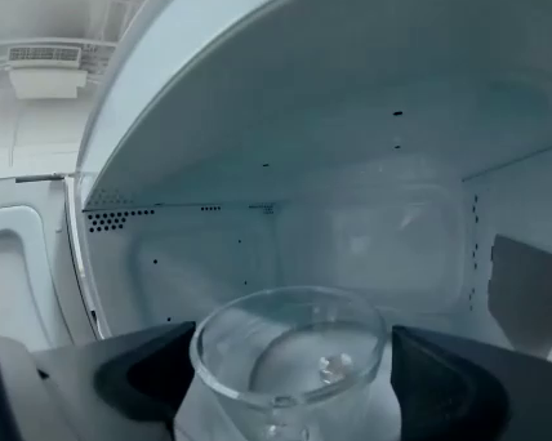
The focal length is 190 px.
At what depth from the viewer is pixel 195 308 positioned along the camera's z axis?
21.9 cm

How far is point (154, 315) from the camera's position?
16.9 cm

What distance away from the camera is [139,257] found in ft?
0.544

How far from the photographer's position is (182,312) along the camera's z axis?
7.95 inches

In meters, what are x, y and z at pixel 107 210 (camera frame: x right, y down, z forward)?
(-0.149, -0.010, 0.144)

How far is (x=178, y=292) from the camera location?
203 mm

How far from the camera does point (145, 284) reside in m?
0.166

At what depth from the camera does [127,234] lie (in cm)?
15.7

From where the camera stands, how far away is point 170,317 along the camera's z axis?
0.614 ft
